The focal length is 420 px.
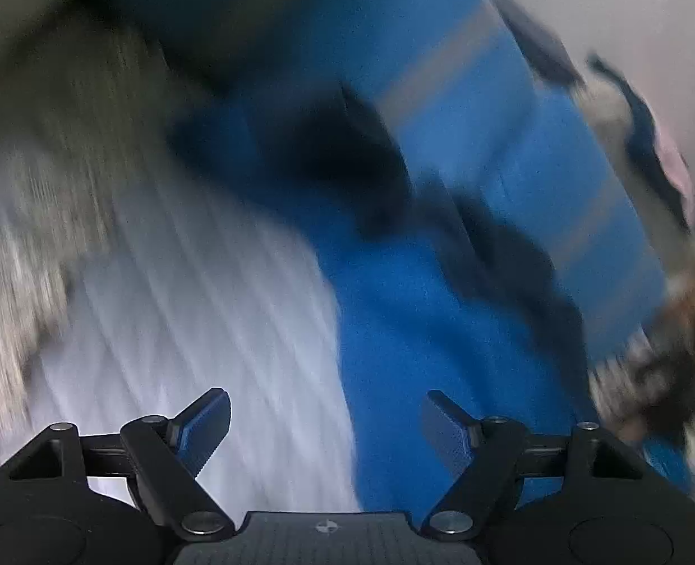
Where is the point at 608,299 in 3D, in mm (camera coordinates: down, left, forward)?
(27, -507, 693)

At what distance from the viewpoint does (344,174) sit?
1.162 ft

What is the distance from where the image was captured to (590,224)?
60.6 cm

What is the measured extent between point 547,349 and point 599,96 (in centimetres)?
46.4

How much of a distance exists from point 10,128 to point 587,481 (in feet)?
1.122

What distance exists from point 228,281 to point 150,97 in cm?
19.6

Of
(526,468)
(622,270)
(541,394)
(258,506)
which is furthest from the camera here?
(622,270)

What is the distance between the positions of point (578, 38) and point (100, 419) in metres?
0.973

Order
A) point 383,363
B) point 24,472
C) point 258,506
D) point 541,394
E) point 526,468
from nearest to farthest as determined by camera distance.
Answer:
1. point 24,472
2. point 526,468
3. point 258,506
4. point 383,363
5. point 541,394

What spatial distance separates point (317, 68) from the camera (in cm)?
40.0

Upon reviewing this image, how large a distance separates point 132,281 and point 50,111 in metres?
0.156

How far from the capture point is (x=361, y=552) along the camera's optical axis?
0.170 feet

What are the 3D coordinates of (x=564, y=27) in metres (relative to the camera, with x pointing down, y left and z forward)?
(-0.526, -0.450, 0.652)

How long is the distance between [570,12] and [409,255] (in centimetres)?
68.8

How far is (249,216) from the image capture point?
354 mm

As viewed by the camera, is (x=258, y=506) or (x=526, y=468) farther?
(x=258, y=506)

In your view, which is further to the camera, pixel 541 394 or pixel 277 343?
pixel 541 394

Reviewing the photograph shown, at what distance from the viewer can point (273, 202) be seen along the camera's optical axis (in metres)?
0.352

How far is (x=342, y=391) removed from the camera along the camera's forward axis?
0.322 meters

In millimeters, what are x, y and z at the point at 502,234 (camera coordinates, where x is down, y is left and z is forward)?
(-70, -221, 562)

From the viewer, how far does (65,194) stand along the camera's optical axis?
0.218 metres

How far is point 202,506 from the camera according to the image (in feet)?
0.201

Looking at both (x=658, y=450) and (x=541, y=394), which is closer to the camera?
(x=541, y=394)
